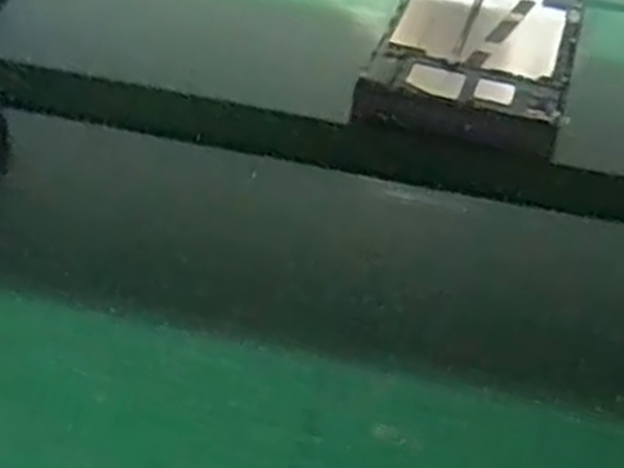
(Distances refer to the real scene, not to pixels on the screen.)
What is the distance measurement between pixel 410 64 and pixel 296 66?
39.0cm

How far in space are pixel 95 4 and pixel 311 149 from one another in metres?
0.376

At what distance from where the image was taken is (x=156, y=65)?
3.387ft

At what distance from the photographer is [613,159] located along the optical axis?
1.281 meters

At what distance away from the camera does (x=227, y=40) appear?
41.58 inches

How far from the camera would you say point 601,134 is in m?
1.296

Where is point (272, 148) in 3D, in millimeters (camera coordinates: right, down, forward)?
(-29, -65, 723)

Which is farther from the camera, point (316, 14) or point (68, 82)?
point (316, 14)

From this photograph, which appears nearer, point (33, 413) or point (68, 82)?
point (33, 413)

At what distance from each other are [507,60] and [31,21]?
47.9 cm

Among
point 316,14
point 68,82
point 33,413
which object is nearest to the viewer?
point 33,413

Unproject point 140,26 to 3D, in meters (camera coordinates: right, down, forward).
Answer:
(-0.179, -0.217, 1.007)

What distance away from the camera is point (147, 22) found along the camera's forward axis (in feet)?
3.309

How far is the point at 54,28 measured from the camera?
961 millimetres

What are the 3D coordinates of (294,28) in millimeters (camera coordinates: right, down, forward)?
(-19, -234, 1079)

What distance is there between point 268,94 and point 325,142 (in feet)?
1.310

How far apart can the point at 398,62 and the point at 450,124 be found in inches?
2.77

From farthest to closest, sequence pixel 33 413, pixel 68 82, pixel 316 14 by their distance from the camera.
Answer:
pixel 316 14, pixel 68 82, pixel 33 413

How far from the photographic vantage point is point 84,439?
0.476m

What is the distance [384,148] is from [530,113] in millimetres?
110

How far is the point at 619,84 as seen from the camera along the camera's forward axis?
4.181ft

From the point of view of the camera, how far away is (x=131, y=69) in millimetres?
1024
